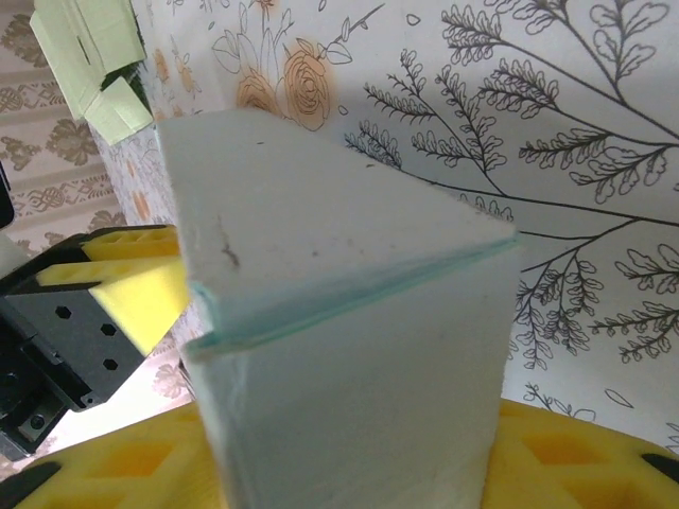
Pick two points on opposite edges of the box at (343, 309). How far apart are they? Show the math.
True size ~ 4.5 cm
Edges: (199, 309), (514, 309)
Size in the image = 514 - 199 = 315 px
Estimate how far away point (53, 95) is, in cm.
59.8
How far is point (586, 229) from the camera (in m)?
0.08
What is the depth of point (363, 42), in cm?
11.3
